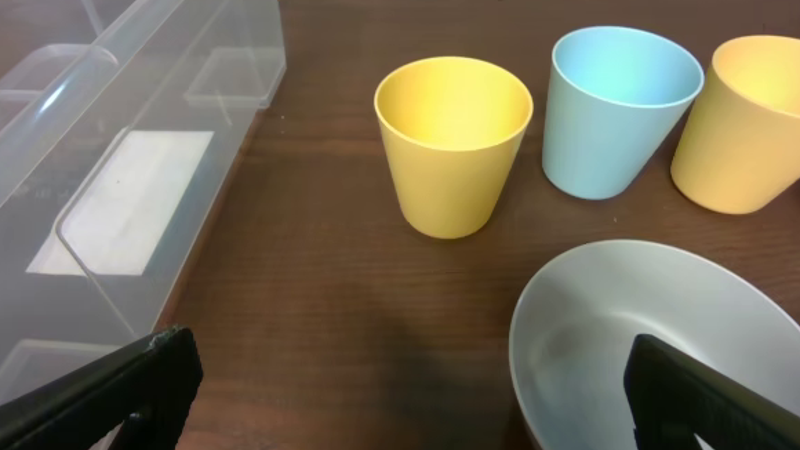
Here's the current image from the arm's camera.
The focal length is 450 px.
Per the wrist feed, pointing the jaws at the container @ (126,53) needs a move up.
